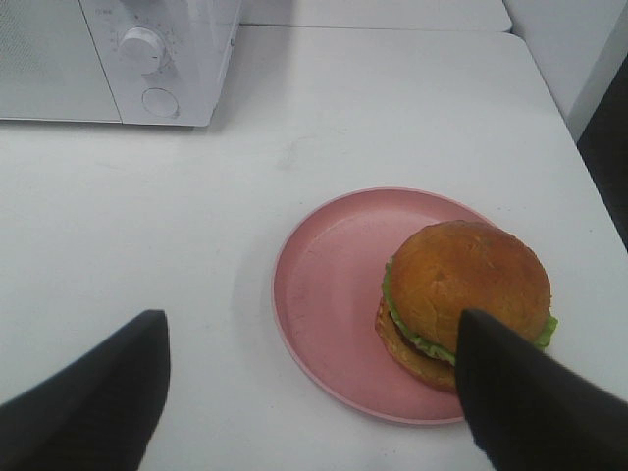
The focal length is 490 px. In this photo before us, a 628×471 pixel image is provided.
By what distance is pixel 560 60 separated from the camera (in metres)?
0.581

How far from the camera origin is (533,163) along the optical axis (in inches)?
20.36

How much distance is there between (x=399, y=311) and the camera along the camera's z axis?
1.057 feet

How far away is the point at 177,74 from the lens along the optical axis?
472 millimetres

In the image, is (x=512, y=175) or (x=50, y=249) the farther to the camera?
(x=512, y=175)

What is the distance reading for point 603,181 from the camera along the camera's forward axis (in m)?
0.612

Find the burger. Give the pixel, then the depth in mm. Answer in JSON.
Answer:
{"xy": [467, 288], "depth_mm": 297}

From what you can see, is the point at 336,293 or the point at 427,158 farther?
the point at 427,158

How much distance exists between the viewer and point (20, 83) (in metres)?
0.490

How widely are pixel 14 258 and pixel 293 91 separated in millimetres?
343

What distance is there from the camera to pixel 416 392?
13.96 inches

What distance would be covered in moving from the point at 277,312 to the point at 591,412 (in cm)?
30.9

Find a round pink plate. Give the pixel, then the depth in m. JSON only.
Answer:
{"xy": [324, 295], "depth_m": 0.403}

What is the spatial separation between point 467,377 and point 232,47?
591 millimetres

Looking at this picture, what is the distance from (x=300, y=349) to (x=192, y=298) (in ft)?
0.333

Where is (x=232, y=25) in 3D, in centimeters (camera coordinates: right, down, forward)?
(-10.3, -24.1, 61.9)

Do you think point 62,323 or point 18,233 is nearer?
point 62,323

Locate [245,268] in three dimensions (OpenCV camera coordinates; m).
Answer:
(-0.060, 0.045, 0.426)

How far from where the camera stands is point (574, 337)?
0.388 metres
